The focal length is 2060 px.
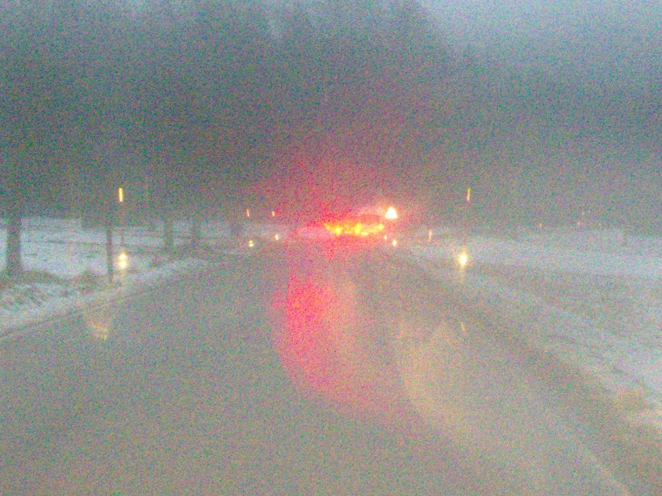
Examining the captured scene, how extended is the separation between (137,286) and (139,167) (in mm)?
2788

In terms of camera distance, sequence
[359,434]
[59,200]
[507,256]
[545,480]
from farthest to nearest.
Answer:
1. [59,200]
2. [507,256]
3. [359,434]
4. [545,480]

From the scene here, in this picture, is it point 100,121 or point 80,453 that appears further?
point 100,121

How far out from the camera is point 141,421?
1579cm

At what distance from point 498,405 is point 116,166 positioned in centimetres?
3775

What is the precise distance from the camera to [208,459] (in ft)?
43.3

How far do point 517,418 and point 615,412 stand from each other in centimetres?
104

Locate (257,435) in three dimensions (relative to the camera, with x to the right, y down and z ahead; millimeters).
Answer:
(-520, 1324, 14649)

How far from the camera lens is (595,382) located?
19.1m

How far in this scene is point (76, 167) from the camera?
54020mm

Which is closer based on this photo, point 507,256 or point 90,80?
point 507,256

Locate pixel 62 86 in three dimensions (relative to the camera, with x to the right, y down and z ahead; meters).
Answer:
(-6.92, -4.15, 53.27)

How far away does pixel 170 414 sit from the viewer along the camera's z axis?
16289 millimetres

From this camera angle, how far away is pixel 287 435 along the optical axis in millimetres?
14740

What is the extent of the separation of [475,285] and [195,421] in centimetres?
3287

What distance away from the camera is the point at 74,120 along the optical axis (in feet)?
177

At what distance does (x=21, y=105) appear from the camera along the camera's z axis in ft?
172

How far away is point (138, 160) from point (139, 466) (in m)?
35.9

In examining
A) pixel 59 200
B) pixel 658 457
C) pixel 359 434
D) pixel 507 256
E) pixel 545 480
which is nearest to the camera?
pixel 545 480

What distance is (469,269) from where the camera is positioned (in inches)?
1903

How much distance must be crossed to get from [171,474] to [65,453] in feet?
4.76

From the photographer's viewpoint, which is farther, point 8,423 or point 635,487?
point 8,423

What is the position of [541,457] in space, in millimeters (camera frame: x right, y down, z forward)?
(1336, 1320, 13023)
